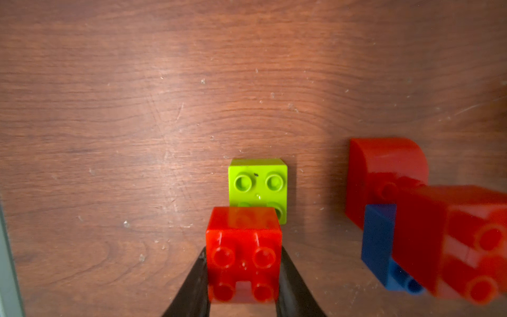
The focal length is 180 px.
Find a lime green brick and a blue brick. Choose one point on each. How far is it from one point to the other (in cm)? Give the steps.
Lime green brick: at (257, 186), depth: about 9.6 cm
Blue brick: at (379, 241), depth: about 8.3 cm
Gap across the image: about 6.0 cm
Depth gap = 9.6 - 8.3 = 1.3 cm
Total distance = sqrt(gap across the image^2 + depth gap^2) = sqrt(6.0^2 + 1.3^2) = 6.1 cm
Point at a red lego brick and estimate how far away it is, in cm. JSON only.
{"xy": [243, 255], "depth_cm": 7.5}
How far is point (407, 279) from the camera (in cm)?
7.4
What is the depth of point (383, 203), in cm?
9.0
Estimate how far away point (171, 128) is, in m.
0.11
